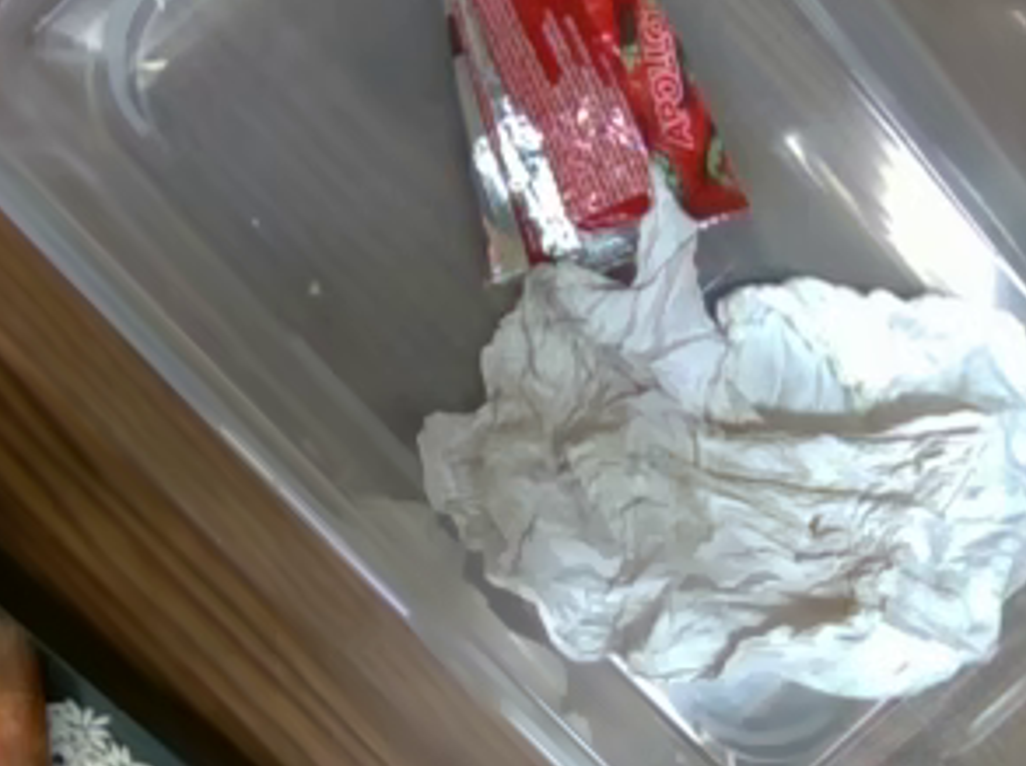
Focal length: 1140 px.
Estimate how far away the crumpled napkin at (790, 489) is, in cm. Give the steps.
Physical size: about 15.6 cm
Edges: (522, 287), (997, 645)
Size in pixels = sqrt((997 - 522)^2 + (645 - 287)^2) = 595 px
Depth = focal length * physical size / size in pixels = 1140 * 15.6 / 595 = 29.9 cm
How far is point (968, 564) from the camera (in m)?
0.299
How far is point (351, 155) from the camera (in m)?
0.299
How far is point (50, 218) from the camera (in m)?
0.204
